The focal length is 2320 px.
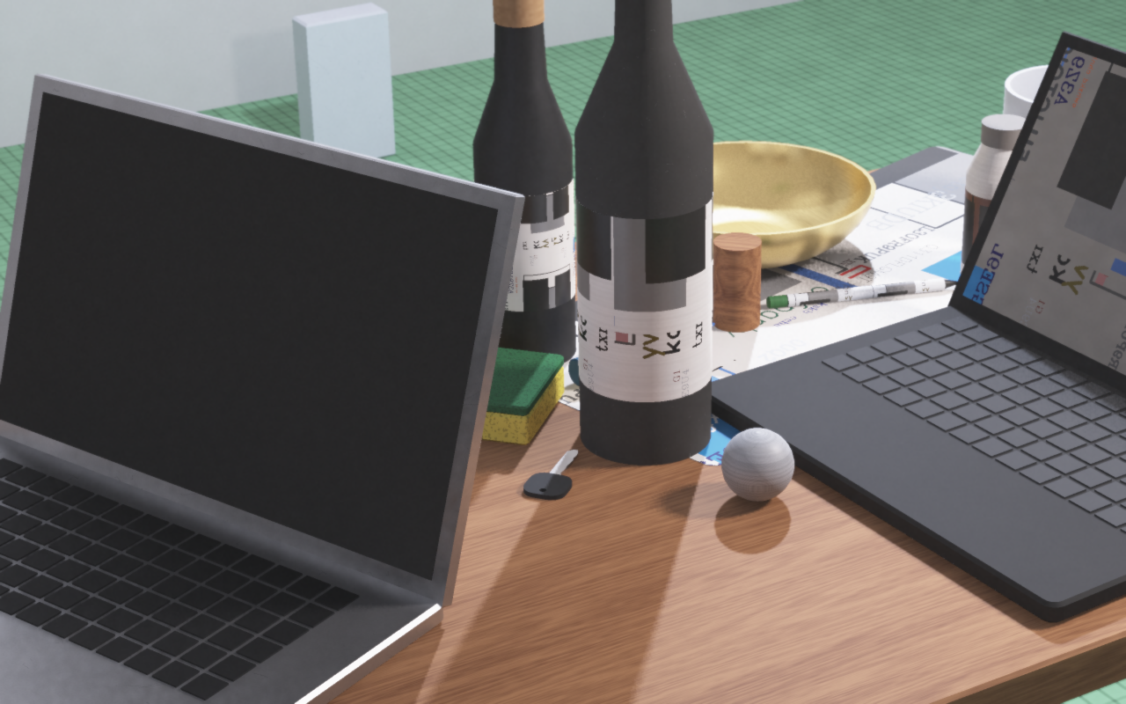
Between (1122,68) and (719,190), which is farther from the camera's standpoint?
(719,190)

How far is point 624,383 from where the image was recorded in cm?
128.9

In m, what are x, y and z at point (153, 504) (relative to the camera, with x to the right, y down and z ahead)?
(-0.222, 0.083, 1.256)

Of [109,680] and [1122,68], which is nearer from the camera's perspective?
[109,680]

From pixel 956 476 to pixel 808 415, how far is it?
0.105 m

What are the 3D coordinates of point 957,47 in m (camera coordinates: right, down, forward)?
(0.722, -0.558, 4.242)

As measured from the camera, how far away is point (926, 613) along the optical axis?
1.163 metres

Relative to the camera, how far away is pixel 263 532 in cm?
122.3

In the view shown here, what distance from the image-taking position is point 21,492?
4.164ft

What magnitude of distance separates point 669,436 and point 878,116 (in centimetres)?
269.2

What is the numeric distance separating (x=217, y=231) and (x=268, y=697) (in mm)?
274

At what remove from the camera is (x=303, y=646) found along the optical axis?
44.30 inches

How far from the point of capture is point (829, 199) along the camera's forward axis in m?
1.613

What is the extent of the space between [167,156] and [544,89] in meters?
0.238

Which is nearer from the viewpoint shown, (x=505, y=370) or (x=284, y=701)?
(x=284, y=701)

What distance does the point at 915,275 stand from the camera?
154.1cm

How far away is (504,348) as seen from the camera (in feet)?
4.565
